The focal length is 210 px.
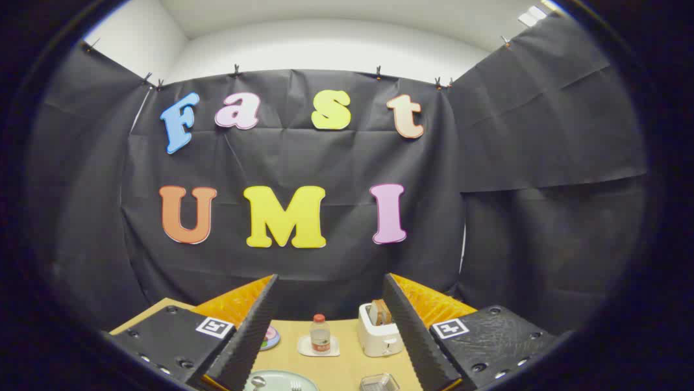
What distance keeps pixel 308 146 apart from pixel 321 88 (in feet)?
1.295

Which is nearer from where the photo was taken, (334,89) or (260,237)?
(260,237)

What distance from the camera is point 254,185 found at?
33.26 inches

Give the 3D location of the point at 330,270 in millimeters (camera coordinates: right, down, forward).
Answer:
(-69, 374, 854)

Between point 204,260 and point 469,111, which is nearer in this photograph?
point 204,260

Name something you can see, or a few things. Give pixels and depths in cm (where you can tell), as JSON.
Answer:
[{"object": "small bottle", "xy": [320, 333], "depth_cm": 45.9}, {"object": "wire cutlery holder", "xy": [379, 387]}, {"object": "spoon", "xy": [258, 384]}, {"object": "small colourful dish", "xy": [270, 337]}, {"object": "white toaster", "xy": [378, 332], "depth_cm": 46.1}]

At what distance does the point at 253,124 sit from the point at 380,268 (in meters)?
0.977

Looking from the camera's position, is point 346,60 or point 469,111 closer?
point 469,111

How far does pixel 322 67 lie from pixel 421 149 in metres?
0.775

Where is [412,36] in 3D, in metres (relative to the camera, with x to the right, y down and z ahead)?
(0.522, -1.348, 1.043)

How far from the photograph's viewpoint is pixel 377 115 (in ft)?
3.220

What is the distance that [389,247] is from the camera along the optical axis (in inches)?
36.06

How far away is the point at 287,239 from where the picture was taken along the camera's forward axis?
2.761 ft

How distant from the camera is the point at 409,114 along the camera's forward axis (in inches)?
39.37

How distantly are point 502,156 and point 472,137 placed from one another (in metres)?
0.227

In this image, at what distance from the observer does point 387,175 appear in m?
0.951

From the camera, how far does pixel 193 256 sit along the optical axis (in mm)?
742

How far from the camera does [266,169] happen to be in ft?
2.826
